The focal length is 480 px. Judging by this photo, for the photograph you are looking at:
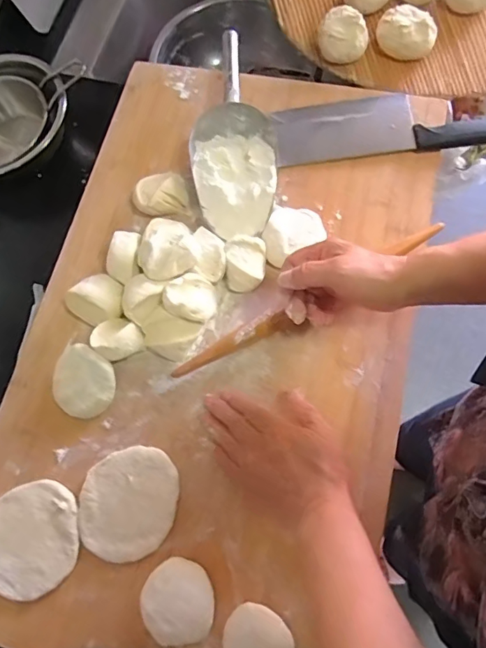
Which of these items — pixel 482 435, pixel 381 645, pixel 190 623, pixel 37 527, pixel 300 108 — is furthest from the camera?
pixel 300 108

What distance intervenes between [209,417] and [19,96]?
18.22 inches

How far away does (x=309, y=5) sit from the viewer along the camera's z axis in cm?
60.8

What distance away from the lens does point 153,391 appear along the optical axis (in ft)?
1.628

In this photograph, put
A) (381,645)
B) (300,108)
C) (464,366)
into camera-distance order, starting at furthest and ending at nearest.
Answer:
(464,366), (300,108), (381,645)

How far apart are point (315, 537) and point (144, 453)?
189mm

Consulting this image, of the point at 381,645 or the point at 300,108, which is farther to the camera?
the point at 300,108

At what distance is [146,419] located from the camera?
1.607ft

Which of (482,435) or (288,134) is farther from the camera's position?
(288,134)

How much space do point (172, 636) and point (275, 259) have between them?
35.9 centimetres

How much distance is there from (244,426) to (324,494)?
98 mm

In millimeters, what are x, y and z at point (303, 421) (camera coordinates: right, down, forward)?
(55, 88, 436)

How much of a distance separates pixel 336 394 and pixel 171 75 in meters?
0.442

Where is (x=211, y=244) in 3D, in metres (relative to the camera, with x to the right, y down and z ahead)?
(-0.033, -0.083, 0.498)

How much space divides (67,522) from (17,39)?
0.614 meters

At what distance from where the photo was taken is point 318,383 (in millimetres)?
479

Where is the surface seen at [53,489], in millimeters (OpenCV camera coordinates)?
(-181, 159, 478)

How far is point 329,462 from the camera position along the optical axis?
0.409m

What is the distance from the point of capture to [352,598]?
1.058ft

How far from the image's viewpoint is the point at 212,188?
509mm

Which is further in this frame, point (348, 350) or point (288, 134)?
point (288, 134)

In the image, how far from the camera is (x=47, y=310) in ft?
1.746

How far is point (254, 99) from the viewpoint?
1.907ft
